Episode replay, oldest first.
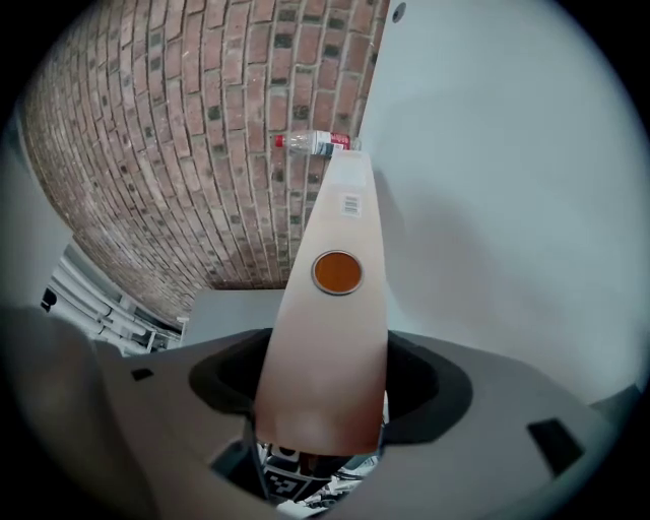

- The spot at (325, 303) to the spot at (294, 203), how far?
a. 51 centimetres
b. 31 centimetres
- a
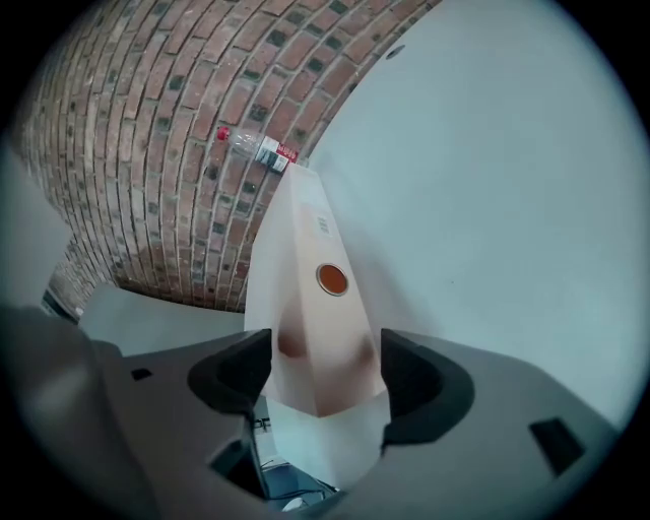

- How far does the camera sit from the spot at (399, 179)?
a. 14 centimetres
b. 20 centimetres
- a
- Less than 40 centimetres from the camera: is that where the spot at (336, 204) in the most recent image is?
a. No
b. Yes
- b
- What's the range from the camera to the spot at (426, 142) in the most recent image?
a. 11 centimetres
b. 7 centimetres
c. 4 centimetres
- a
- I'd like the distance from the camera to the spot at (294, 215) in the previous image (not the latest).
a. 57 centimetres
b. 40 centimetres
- a
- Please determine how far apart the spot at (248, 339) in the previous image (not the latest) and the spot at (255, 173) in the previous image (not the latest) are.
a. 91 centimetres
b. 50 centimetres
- b
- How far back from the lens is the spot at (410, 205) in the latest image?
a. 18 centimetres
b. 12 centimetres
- b
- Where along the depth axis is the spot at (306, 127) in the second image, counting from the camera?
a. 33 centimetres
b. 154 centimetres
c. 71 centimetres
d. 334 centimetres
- a
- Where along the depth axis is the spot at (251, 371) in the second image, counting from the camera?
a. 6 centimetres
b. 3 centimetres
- a
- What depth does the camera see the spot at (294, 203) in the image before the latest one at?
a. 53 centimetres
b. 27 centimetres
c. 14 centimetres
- a
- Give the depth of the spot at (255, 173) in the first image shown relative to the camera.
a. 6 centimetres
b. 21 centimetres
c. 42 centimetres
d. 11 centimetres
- c
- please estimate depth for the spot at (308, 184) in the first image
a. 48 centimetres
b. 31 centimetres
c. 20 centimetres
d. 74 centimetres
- a
